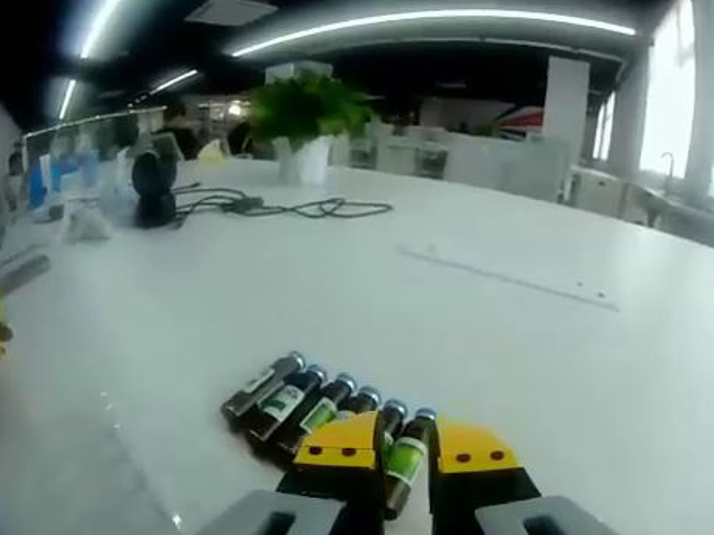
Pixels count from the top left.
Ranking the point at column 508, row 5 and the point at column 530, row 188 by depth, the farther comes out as the point at column 508, row 5.
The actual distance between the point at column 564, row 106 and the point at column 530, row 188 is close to 417 centimetres.
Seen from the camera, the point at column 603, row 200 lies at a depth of 213 centimetres.
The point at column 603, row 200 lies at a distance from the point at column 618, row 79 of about 336 centimetres.
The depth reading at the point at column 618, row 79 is 329 centimetres.
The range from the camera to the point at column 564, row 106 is 384 centimetres.
